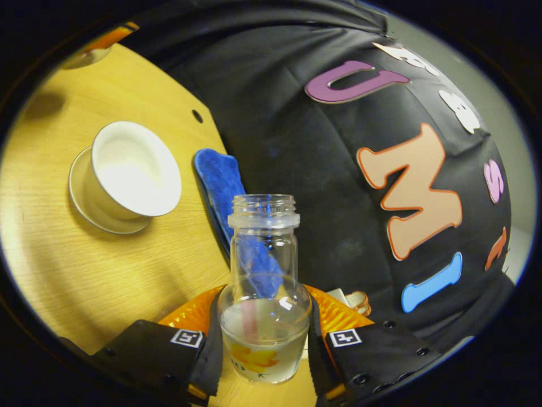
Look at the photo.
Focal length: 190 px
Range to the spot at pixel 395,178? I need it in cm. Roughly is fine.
Approx. 38 centimetres
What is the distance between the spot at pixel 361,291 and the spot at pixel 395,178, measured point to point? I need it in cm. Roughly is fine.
Approx. 36 centimetres
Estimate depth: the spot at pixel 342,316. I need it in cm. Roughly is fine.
Approx. 8 centimetres
